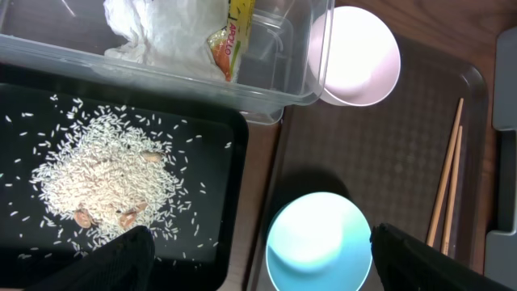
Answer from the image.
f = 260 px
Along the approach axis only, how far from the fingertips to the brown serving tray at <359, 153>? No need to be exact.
approx. 24 centimetres

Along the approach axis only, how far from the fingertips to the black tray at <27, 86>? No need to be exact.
approx. 19 centimetres

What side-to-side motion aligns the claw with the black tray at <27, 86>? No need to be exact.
24 centimetres to the left

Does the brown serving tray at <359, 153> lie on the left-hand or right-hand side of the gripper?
right

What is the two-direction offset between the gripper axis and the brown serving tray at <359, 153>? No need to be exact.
13 centimetres to the right and 9 centimetres down

